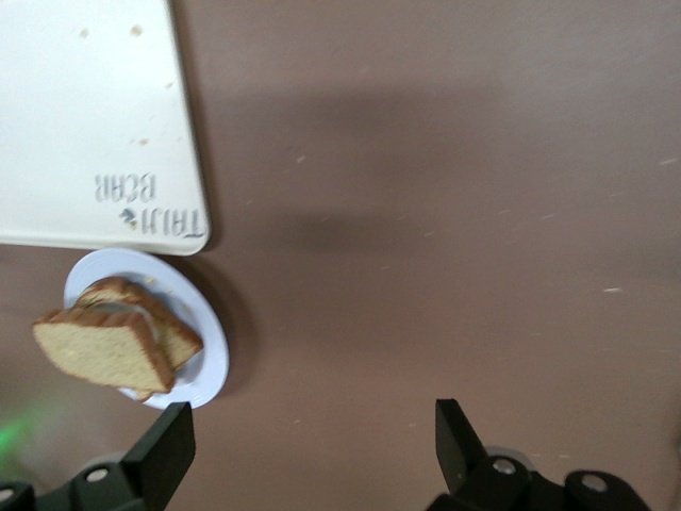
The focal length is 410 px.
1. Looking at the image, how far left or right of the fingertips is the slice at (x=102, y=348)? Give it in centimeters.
From here, 24.6 cm left.
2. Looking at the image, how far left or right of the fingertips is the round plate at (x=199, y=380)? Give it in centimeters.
From here, 15.9 cm left.
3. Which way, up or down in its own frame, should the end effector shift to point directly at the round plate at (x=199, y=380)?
Shift down.
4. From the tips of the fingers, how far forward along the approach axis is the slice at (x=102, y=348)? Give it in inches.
The slice at (x=102, y=348): 10.8 in.
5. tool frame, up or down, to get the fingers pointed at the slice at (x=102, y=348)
You'd move down.
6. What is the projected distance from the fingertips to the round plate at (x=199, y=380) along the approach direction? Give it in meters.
About 0.321 m.
